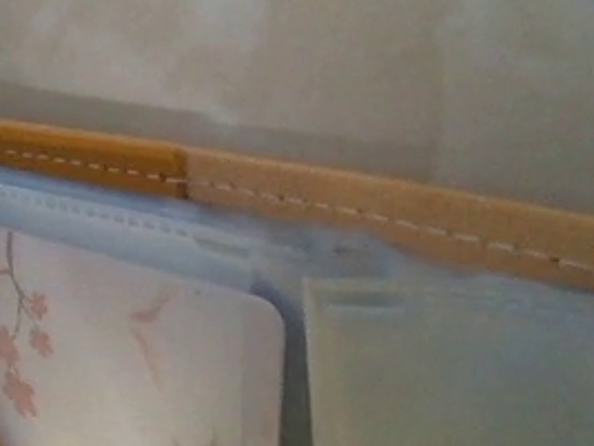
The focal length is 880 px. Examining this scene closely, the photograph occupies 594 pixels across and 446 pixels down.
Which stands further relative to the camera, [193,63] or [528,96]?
[193,63]

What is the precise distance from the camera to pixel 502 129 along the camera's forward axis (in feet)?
0.243

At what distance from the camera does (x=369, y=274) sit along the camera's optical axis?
82 millimetres

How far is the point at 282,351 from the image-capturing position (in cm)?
8.4

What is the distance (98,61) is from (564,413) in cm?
6.4

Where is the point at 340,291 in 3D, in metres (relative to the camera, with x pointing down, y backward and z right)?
(0.006, -0.083, 0.004)

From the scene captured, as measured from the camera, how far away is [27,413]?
0.103 metres

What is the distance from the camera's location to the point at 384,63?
7.9 centimetres

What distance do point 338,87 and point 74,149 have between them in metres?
0.036

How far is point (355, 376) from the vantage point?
3.24 inches

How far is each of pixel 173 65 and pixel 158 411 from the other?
0.122 ft

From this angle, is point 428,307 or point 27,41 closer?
point 428,307

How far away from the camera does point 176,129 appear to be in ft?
0.316

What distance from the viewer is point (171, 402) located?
89 mm

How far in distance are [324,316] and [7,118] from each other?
5.7 cm

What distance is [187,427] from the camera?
0.089m

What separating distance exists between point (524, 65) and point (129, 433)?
0.054 m

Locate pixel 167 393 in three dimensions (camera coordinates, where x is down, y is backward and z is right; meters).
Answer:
(0.018, -0.089, -0.014)

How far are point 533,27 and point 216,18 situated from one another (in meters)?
0.033

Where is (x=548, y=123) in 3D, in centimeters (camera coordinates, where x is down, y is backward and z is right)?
(-0.8, -7.2, 1.9)

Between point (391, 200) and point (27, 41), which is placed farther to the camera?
point (27, 41)
